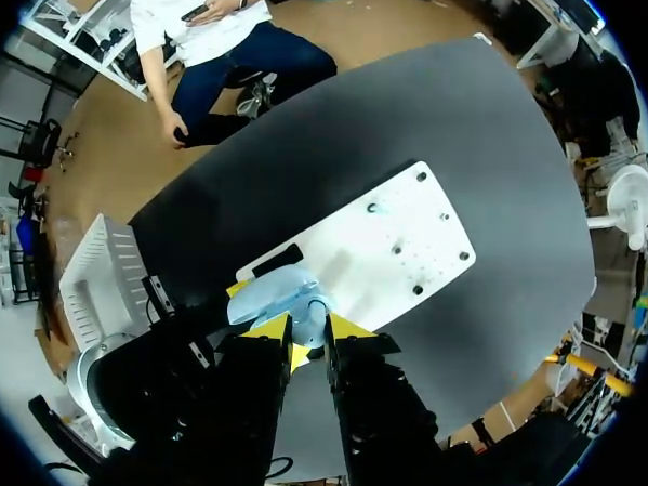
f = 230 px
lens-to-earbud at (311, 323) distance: 0.107 m
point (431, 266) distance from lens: 0.275 m
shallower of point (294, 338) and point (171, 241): point (294, 338)
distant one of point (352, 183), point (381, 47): point (381, 47)
